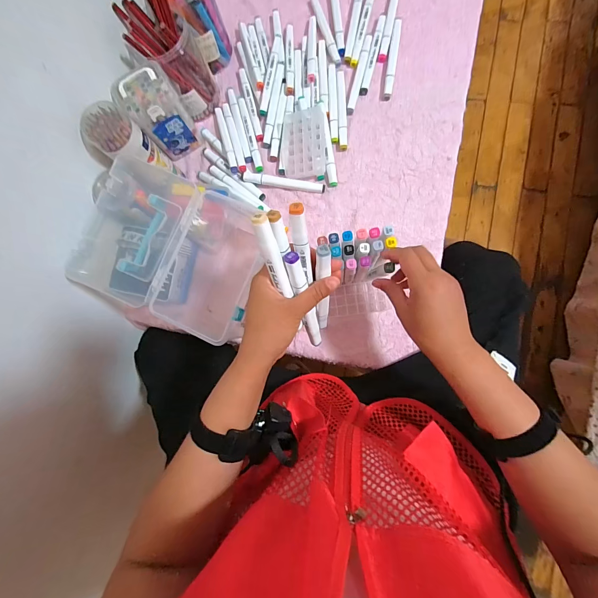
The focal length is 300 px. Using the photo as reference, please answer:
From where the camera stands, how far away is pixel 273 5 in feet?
2.012

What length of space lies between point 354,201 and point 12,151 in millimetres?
483

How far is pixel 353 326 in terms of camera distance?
53.0 cm

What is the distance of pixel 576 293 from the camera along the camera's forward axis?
86.3cm

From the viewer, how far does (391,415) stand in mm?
455

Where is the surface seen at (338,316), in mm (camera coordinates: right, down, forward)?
(69, 32, 535)

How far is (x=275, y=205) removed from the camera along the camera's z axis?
1.867 feet

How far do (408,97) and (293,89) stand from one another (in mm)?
212

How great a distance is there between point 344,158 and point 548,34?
3.507ft

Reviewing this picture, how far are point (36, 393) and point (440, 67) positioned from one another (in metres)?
0.865

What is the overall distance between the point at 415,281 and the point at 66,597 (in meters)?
0.750

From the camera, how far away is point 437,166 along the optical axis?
53.6cm

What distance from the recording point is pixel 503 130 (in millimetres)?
1008

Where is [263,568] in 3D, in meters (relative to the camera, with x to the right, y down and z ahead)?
(-0.025, 0.192, 0.217)

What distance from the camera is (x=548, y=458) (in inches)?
12.30

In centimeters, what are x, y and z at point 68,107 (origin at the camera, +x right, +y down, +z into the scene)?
(-32.7, -27.1, 43.2)

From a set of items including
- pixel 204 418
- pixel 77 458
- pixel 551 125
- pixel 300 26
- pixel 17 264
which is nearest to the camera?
pixel 204 418

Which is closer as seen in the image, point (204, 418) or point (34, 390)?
point (204, 418)

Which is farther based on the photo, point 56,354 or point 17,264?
point 56,354

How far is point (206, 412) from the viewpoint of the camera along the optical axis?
320 mm

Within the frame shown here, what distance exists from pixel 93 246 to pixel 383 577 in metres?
0.547

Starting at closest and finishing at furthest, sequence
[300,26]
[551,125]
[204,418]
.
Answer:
[204,418]
[300,26]
[551,125]
